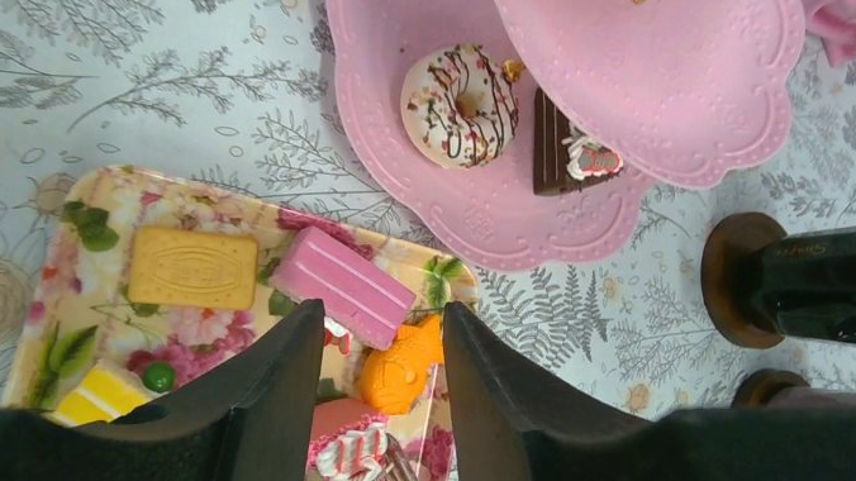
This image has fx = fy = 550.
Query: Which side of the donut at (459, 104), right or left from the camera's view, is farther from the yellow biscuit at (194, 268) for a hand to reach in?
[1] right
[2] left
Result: 1
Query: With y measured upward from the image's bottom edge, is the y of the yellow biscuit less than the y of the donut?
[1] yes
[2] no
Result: 1
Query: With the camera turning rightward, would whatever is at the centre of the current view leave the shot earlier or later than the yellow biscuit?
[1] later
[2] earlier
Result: 1
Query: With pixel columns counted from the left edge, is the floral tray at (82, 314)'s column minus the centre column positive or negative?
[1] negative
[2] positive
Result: 1
